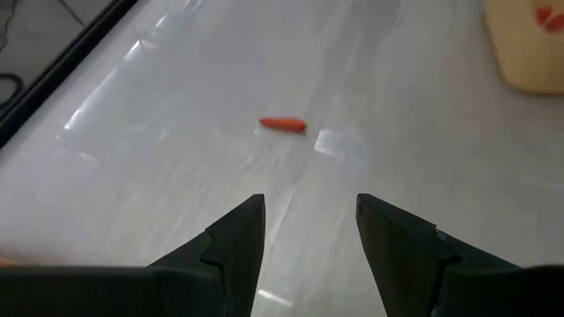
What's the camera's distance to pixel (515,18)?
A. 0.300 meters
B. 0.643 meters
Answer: A
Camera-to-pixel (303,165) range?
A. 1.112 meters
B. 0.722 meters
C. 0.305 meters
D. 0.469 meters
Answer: C
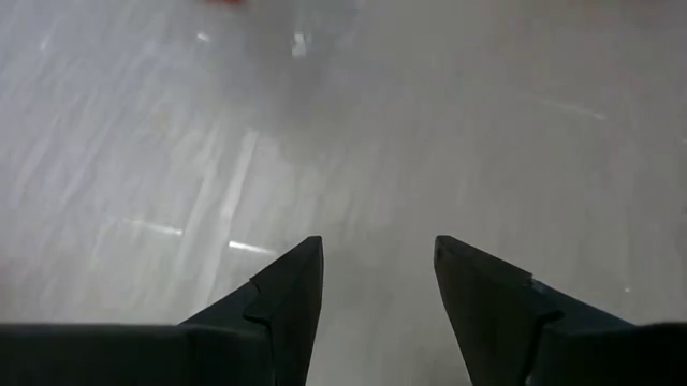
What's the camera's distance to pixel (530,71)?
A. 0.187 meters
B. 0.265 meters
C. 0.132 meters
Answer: B
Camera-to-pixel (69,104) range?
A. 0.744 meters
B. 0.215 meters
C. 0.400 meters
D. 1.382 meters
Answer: B
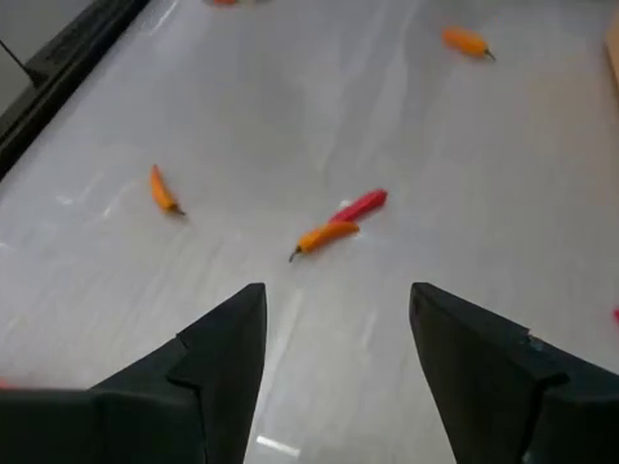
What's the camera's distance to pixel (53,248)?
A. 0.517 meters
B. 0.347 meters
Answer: B
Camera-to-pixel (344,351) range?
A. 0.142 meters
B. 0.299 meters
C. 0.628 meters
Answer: B
